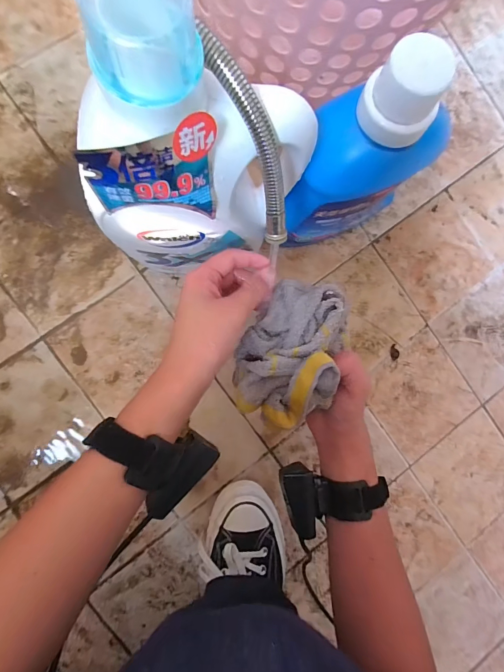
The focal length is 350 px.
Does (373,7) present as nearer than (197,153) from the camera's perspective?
No

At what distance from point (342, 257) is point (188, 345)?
322 millimetres

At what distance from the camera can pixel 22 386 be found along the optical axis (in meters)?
0.44

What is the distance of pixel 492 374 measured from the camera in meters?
0.54

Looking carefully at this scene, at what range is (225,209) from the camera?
270mm

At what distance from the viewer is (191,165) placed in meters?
0.21

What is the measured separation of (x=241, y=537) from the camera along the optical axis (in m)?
0.43

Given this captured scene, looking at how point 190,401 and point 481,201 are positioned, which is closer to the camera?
point 190,401

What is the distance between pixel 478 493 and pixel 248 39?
2.208ft

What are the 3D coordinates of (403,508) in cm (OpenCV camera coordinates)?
(22.2, 25.3, 51.3)

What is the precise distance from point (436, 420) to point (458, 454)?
61mm

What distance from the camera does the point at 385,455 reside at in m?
0.51

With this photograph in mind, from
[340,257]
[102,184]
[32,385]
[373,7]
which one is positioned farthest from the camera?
[340,257]

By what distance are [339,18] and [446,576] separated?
705 millimetres

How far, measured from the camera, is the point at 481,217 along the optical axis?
0.54 metres

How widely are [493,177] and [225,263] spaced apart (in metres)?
0.50

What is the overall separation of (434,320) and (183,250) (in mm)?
393

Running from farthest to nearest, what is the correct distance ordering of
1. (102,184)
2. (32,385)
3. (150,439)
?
(32,385) → (150,439) → (102,184)

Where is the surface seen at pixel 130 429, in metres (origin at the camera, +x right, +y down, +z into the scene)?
(-0.085, 0.066, 0.245)

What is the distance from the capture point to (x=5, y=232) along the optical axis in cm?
44.7

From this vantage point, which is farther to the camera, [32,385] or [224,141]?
[32,385]

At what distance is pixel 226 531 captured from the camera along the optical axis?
431 mm

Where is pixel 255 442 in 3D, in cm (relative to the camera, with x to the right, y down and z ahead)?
(0.5, 14.7, 48.3)
